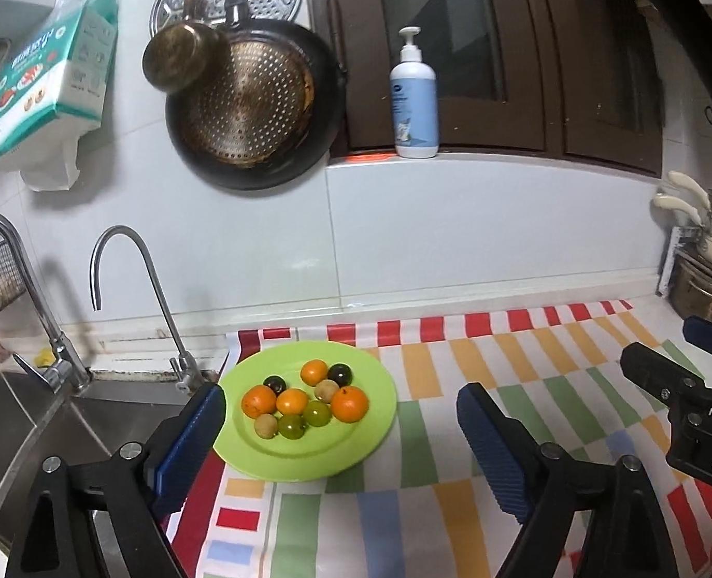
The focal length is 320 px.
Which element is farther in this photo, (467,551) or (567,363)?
(567,363)

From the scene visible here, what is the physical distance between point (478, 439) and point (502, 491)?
23 mm

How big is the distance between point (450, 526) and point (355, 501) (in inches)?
3.49

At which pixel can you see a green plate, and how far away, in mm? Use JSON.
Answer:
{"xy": [376, 414], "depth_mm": 320}

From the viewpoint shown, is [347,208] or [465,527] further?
[347,208]

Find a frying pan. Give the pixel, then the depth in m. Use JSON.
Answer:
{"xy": [252, 103], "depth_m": 0.298}

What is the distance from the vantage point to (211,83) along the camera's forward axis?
279mm

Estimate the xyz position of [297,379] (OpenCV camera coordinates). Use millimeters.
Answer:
(-75, 115, 391)

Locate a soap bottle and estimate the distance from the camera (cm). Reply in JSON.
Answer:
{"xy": [413, 98], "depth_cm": 35.0}

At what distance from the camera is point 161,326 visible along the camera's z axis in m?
0.46

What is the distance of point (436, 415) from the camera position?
0.33 m

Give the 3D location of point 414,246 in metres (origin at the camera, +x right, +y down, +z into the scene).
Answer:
(0.081, -0.060, 0.437)

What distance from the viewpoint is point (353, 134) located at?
0.43 meters

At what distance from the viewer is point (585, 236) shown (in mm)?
443

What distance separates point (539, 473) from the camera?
63mm

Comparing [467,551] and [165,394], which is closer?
[467,551]

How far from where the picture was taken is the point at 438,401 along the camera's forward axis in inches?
13.67

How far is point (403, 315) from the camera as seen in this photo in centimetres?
46.6

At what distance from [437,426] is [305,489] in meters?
0.15

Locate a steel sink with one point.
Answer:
[8,439]

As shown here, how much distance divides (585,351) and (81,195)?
0.82 m
